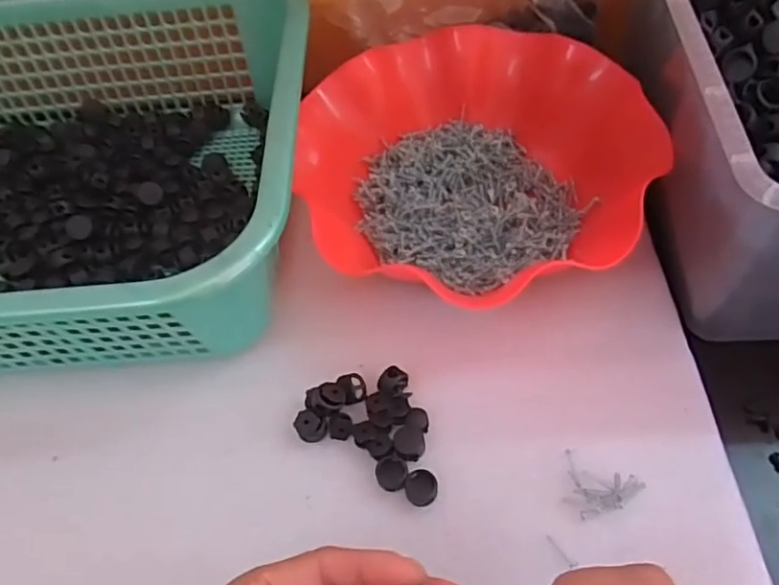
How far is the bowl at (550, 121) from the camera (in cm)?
38.9
